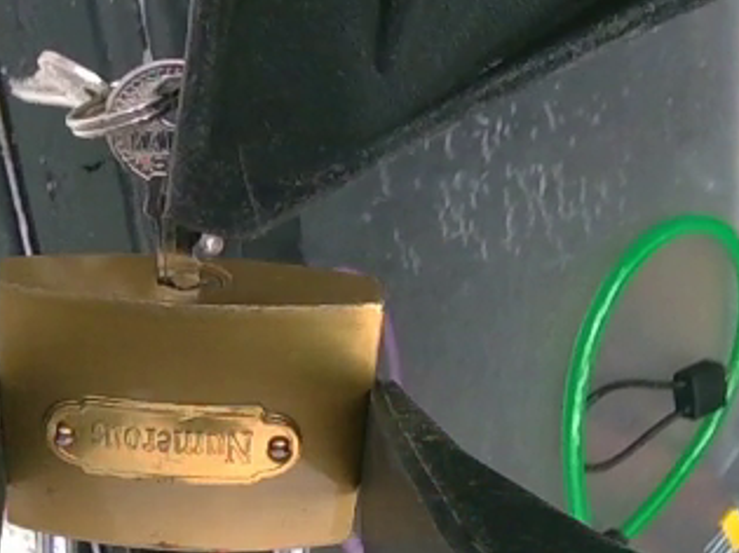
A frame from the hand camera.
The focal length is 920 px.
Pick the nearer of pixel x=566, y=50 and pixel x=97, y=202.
Pixel x=566, y=50
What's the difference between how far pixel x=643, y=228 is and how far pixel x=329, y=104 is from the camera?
486 millimetres
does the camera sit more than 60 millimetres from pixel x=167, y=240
Yes
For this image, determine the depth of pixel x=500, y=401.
545 millimetres
